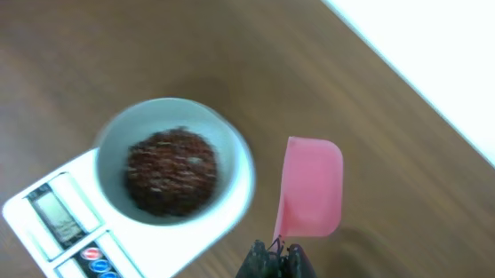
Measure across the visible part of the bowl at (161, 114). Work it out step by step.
Physical size ≈ 12.0 cm
Opposite edges: (95, 161), (236, 161)
Size in the image = 236 - 95 = 141 px
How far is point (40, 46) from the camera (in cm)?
34.8
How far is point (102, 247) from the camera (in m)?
0.274
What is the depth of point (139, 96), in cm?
35.8
